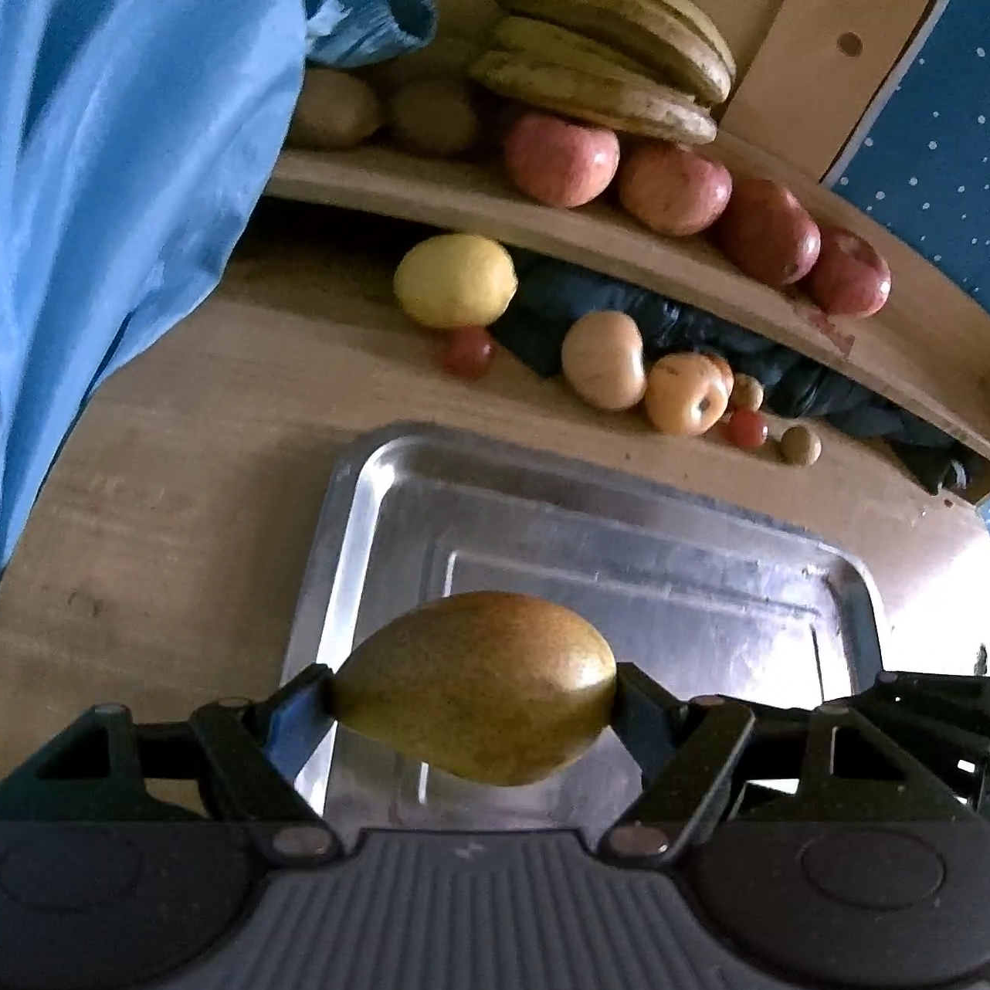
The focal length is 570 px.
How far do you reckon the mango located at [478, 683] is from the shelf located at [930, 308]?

Close to 19.8 in.

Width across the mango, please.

Roughly 2.4 in.

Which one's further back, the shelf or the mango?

It would be the shelf.

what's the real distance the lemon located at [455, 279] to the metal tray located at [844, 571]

It comes to 10.6 in.

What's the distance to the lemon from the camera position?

About 10.4 in.

